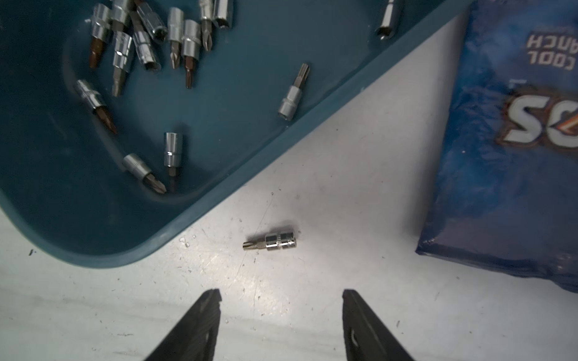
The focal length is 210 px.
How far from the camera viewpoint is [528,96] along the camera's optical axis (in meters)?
0.117

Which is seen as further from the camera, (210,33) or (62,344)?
(62,344)

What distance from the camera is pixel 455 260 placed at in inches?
5.22

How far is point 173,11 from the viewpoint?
0.133 meters

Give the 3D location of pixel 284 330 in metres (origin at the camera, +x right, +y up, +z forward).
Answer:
(-0.003, -0.102, 0.152)

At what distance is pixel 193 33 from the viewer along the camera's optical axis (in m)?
0.134

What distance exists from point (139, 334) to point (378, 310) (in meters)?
0.180

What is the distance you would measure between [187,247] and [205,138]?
75 mm

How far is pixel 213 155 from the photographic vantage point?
5.65 inches

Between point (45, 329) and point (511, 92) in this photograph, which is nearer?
point (511, 92)

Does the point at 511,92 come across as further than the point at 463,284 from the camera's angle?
No

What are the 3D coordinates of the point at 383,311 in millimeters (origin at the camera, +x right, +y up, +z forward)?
(66, -86, 149)

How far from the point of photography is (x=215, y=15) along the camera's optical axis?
0.133 meters

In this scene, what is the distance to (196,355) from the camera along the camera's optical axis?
7.2cm

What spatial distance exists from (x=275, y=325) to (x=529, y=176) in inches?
7.01

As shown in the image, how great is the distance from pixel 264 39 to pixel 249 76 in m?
0.025

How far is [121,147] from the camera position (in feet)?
0.472
